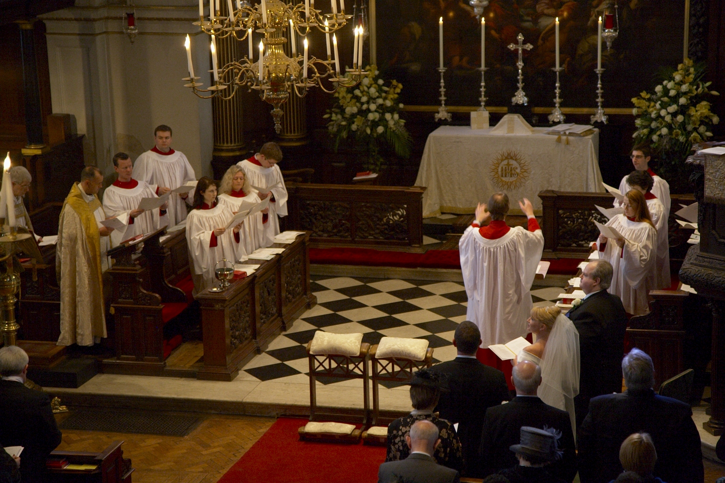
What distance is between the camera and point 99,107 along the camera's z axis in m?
23.8

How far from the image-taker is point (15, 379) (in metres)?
10.2

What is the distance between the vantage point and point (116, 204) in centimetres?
1894

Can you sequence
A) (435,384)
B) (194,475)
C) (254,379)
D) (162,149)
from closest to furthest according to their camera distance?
(435,384), (194,475), (254,379), (162,149)

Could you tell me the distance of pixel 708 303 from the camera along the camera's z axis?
1190 centimetres

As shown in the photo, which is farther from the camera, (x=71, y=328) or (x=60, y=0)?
(x=60, y=0)

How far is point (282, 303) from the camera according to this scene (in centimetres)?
1803

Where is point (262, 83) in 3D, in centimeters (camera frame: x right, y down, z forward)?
(-80, -127, 1424)

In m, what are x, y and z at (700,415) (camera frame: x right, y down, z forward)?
(2.55, 1.31, 13.33)

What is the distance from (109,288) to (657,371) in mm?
5131

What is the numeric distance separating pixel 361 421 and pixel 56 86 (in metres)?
11.1

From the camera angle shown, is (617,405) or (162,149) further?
(162,149)

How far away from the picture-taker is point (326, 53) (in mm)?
26826

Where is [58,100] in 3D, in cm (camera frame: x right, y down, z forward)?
(-407, -189, 2366)

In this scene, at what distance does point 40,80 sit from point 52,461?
558 inches

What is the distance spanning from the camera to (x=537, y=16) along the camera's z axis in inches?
1015

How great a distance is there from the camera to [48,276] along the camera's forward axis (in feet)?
52.5

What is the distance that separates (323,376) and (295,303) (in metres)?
4.21

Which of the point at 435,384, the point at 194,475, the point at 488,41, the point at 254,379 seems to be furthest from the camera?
the point at 488,41

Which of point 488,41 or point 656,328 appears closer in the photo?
point 656,328

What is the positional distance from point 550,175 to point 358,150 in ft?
12.0

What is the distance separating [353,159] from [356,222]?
189 inches

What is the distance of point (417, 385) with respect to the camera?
883 centimetres
